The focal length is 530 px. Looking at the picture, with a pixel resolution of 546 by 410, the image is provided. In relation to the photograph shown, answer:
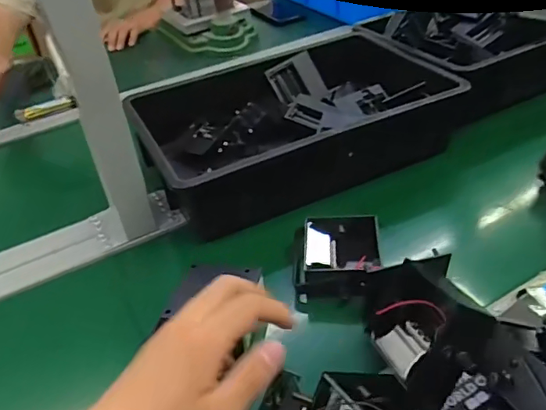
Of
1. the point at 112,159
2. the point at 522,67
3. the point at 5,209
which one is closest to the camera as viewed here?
the point at 112,159

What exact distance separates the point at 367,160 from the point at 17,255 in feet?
1.504

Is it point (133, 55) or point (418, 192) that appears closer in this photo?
point (418, 192)

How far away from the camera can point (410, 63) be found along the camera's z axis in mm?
792

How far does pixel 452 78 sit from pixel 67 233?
1.806 ft

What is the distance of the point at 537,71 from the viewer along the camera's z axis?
80.9cm

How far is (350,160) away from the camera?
67.1 centimetres

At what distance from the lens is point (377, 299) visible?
48.0cm

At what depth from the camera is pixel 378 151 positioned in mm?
690

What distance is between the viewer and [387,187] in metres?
0.707

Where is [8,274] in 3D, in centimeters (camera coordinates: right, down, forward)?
(-31.7, 8.3, 63.0)

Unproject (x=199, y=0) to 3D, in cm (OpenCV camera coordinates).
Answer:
(-15.4, -43.0, 110.4)

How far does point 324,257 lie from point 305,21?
84.0cm

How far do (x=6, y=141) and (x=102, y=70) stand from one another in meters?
0.495

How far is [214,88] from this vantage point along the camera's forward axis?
84.0cm

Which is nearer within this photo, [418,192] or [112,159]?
[112,159]

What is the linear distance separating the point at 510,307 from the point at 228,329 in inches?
12.59

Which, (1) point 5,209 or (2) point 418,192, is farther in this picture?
(1) point 5,209

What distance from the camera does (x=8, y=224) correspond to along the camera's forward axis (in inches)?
38.32

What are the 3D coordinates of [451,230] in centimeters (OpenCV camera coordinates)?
(21.4, 3.0, 63.0)

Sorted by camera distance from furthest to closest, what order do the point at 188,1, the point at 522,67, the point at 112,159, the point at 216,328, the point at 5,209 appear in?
the point at 188,1 > the point at 5,209 > the point at 522,67 > the point at 112,159 > the point at 216,328

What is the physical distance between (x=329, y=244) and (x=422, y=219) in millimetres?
140

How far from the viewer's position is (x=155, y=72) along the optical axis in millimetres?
1120
